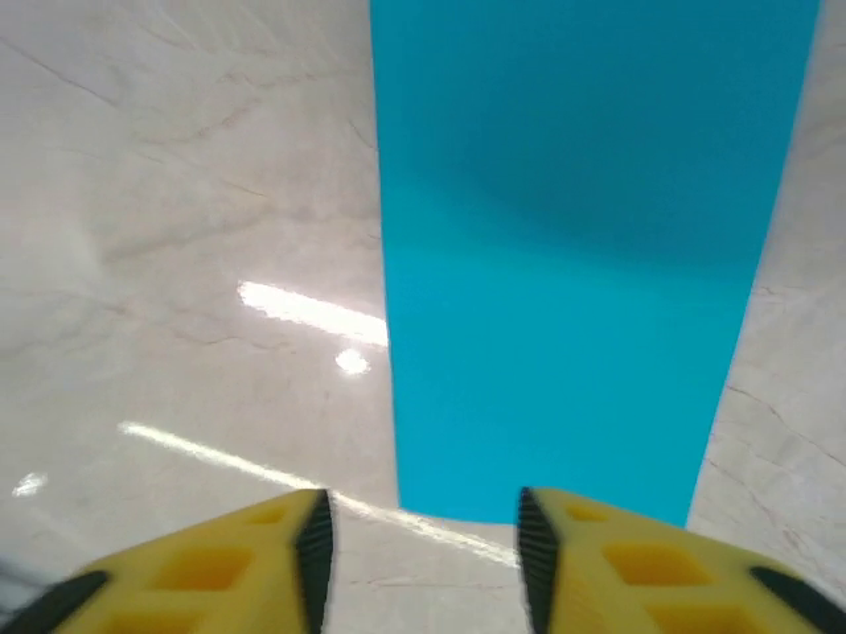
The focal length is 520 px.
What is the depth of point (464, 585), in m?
0.198
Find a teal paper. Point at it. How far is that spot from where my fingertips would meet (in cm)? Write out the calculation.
Where the fingertips would meet: at (425, 514), depth ≈ 9.3 cm
Teal paper: at (583, 151), depth ≈ 13.2 cm
Ahead = object depth - fingertip depth = 13.2 - 9.3 = 3.9 cm
Right of the fingertips ≈ 4.1 cm
Down from the fingertips ≈ -7.8 cm
Total distance = sqrt(ahead^2 + right^2 + down^2) = sqrt(3.9^2 + 4.1^2 + (-7.8)^2) = 9.6 cm
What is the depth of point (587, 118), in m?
0.129
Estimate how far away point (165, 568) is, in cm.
6.6
